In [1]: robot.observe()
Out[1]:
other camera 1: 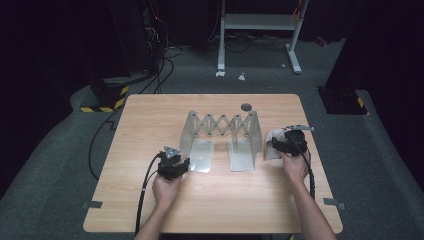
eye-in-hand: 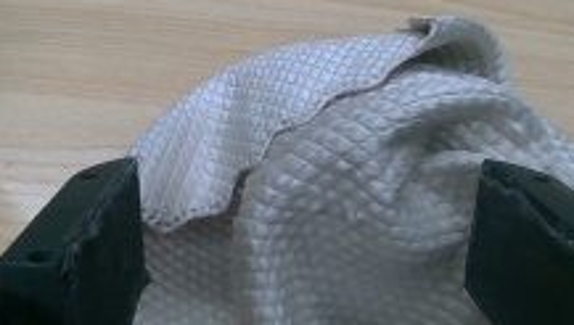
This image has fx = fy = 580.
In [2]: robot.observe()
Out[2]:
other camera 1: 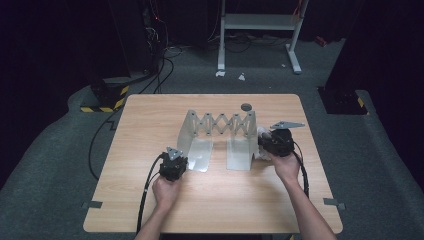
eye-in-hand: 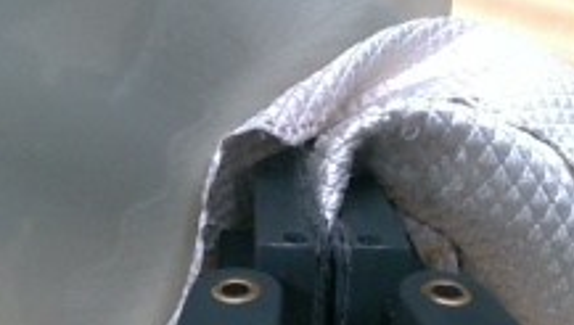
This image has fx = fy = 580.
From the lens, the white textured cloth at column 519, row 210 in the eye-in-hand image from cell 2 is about 3.7 inches away.
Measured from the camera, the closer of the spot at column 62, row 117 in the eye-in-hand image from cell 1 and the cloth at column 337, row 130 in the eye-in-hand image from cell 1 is the cloth at column 337, row 130 in the eye-in-hand image from cell 1.
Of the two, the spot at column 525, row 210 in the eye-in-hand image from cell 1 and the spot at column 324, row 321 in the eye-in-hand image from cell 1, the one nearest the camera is the spot at column 525, row 210 in the eye-in-hand image from cell 1.
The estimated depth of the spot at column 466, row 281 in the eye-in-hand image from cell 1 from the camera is 4.1 inches.
